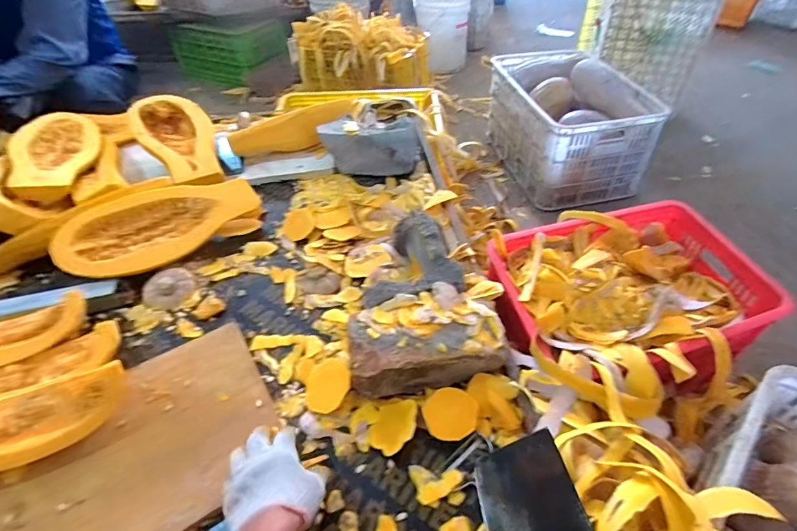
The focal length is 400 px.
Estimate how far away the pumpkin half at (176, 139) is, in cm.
95.8
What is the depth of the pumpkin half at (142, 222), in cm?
80.9
